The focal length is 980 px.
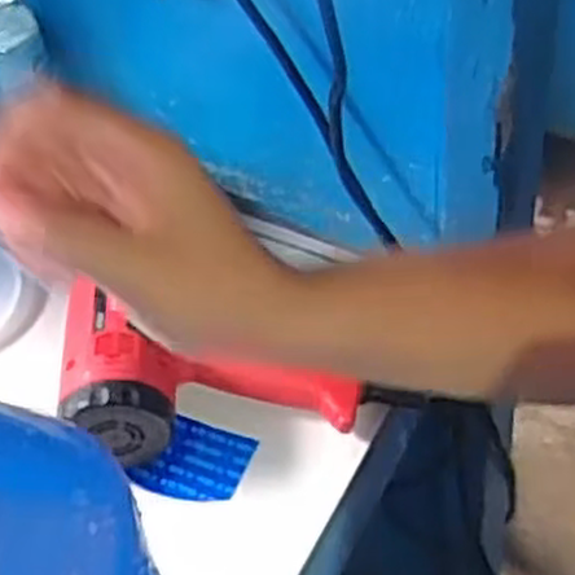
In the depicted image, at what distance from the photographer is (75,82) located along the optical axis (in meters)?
0.709

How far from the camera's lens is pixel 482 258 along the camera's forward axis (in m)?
0.405

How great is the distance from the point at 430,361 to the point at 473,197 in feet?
0.695

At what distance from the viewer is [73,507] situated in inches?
8.62

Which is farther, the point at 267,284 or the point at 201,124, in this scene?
the point at 201,124

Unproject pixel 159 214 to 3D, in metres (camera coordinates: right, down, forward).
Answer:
(-0.043, -0.025, 0.327)

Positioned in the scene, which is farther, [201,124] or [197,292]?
[201,124]

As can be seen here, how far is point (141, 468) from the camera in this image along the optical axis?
2.099ft

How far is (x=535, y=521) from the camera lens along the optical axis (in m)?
1.477

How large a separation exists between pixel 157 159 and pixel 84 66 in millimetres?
400

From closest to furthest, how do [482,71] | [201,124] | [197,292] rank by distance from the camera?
1. [197,292]
2. [482,71]
3. [201,124]

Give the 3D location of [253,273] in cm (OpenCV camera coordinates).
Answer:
(-1.2, -0.5, 34.9)

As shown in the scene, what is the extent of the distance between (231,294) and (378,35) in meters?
0.289

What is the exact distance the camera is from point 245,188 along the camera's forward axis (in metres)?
0.763

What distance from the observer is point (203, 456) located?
2.115 feet

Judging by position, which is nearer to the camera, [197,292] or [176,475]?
[197,292]

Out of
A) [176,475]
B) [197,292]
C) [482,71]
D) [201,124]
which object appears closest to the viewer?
[197,292]

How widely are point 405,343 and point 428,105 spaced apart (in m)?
0.252

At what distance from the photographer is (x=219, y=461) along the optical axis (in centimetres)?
64.1

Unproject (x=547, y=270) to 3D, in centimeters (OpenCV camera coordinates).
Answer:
(10.8, -0.8, 40.8)

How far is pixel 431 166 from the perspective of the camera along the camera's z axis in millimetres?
635

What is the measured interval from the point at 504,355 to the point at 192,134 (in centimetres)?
39.5

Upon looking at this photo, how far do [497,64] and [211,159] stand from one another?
0.964 ft
